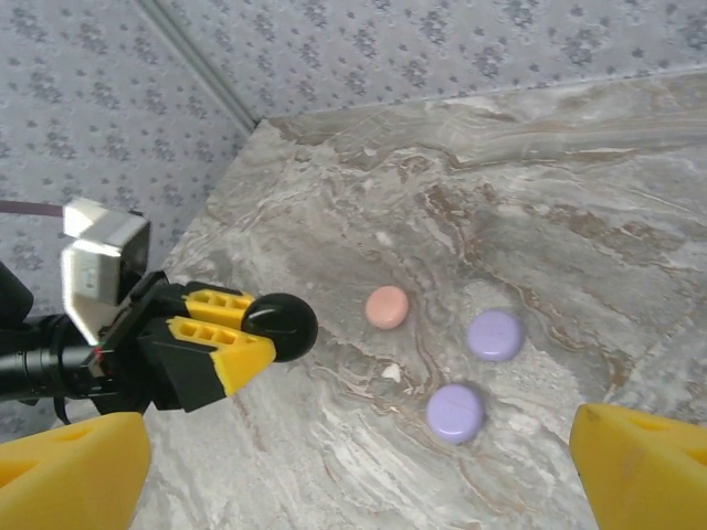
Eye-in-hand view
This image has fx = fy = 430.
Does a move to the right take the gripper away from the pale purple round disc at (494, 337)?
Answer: no
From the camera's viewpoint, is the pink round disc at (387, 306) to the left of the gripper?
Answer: no
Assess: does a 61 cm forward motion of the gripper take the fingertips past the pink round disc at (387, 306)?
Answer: yes
